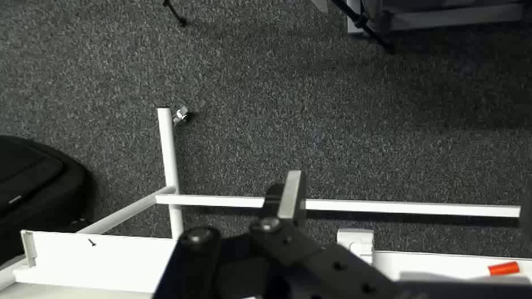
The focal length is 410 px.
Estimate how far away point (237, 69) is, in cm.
126.1
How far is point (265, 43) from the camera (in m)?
1.225
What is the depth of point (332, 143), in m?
1.280
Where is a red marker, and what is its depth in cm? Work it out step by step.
Position in the image: (503, 269)
Endpoints: (488, 272), (519, 266)
Size in pixels = sqrt((519 - 488)^2 + (272 - 266)^2) = 32 px
Real size: about 4.4 cm
Distance from the camera = focal length * real size / size in pixels = 410 * 4.4 / 32 = 56.4 cm
